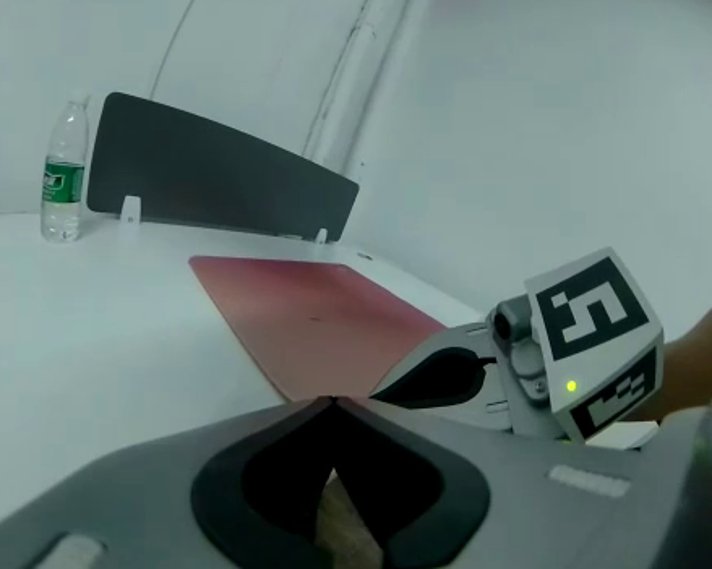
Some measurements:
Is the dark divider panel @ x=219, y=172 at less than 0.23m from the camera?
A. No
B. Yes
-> A. No
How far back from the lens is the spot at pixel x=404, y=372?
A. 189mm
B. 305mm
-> A. 189mm
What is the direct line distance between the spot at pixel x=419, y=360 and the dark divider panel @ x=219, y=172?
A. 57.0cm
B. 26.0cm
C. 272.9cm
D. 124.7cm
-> A. 57.0cm
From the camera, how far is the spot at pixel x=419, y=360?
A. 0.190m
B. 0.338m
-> A. 0.190m
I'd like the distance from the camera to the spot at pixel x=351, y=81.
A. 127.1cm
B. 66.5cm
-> B. 66.5cm
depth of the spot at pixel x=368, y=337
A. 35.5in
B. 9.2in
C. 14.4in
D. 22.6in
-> C. 14.4in
